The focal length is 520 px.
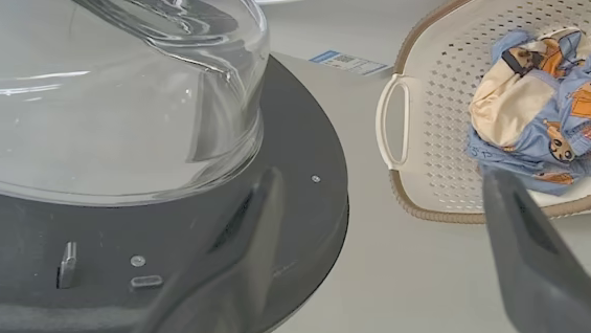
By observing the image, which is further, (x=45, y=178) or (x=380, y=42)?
(x=380, y=42)

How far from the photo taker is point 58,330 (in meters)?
0.228

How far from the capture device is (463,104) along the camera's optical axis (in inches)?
23.82

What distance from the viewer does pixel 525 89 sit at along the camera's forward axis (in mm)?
470

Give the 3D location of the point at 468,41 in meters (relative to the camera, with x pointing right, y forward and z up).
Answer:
(0.194, 0.555, 0.142)

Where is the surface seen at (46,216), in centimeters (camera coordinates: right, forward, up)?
(-11.7, 26.0, -2.3)

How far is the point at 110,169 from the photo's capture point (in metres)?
0.294

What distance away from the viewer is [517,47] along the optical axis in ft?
1.659

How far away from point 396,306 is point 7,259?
56.6cm

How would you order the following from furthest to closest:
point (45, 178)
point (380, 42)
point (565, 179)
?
point (380, 42)
point (565, 179)
point (45, 178)

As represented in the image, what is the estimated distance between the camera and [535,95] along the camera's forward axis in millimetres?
470

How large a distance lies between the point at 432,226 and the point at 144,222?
18.52 inches

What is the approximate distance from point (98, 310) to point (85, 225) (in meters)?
0.047

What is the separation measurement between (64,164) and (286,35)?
1.469 feet

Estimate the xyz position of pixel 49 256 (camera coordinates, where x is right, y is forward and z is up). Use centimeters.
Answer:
(-10.9, 24.7, -3.9)

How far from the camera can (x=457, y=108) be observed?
59.7 centimetres

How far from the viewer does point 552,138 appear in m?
0.461

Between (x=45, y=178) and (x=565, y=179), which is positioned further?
(x=565, y=179)

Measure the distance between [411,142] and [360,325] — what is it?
1.120 feet

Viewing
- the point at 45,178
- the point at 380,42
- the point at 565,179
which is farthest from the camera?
the point at 380,42

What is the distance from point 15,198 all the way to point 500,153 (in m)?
0.406

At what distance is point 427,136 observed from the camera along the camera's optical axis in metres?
0.580
